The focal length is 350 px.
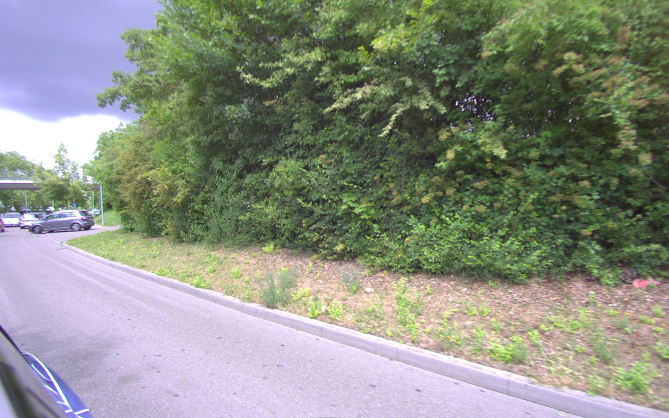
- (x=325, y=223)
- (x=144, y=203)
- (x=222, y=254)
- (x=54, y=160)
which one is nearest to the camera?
(x=325, y=223)

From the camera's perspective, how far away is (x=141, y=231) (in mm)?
13792

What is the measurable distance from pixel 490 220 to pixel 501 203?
288 millimetres

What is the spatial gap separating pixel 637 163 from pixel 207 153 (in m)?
9.15

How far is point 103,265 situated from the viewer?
31.3 feet

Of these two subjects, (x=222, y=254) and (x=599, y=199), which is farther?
(x=222, y=254)

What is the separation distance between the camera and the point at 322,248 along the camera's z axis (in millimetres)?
7156

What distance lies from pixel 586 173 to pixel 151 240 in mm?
13181

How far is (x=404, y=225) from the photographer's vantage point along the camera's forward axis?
5.71m

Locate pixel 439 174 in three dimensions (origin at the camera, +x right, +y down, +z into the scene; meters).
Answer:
(1.69, -0.50, 5.35)

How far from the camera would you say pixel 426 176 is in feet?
17.3

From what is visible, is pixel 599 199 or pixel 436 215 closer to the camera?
pixel 599 199

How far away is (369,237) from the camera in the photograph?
6.25 m

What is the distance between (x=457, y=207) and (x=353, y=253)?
218cm

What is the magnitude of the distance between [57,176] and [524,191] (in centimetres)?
4063

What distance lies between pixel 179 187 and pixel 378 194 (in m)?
7.04

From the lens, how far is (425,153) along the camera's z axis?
5577 mm

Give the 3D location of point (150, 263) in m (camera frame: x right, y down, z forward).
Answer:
(-4.42, 1.33, 8.60)

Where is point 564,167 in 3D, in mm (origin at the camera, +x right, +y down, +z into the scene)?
(3059, -510, 4510)

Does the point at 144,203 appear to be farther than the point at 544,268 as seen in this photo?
Yes

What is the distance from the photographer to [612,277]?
407 cm

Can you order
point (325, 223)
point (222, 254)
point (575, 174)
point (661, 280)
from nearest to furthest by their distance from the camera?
point (661, 280), point (575, 174), point (325, 223), point (222, 254)

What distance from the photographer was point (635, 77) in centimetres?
329
